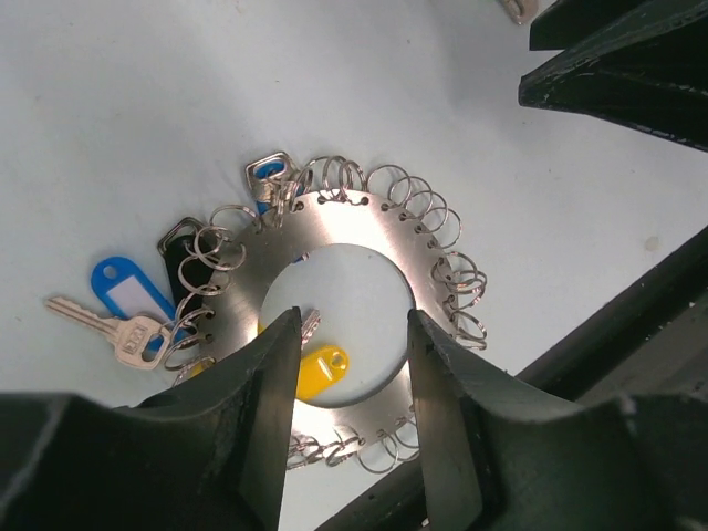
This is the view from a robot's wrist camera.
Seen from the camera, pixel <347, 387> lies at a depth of 23.3 cm.
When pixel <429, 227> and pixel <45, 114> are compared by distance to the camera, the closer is pixel <45, 114>.
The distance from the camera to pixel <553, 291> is 27.0 cm.
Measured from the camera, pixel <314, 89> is 21.0 cm away.
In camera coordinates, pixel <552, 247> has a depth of 26.5 cm.
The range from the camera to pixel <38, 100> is 17.6 cm.
